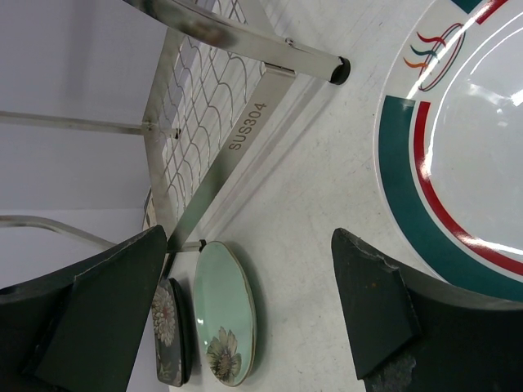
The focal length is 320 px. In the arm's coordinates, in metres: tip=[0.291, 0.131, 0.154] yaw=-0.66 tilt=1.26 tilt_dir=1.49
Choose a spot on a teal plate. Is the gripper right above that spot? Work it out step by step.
Teal plate: pixel (224, 305)
Where the gripper would land: (404, 230)
Offset right in the picture ≈ -0.310 m
Offset up in the picture ≈ -0.127 m
Picture right, in the arm's axes = (cos(yaw), sin(yaw)) = (cos(-0.66), sin(-0.66)) = (0.790, -0.613)
Picture up, in the arm's axes = (-sin(yaw), cos(yaw)) = (0.613, 0.790)
Move = offset right × picture right + offset up × picture up = -0.310 × (0.790, -0.613) + (-0.127) × (0.613, 0.790) = (-0.323, 0.090) m
Target = tip + move = (0.291, 0.131) + (-0.323, 0.090) = (-0.032, 0.221) m
Distance to move = √((-0.323)² + 0.090²) = 0.335 m
Lined up (within 0.02 m)? 0.335 ≥ 0.02, so no
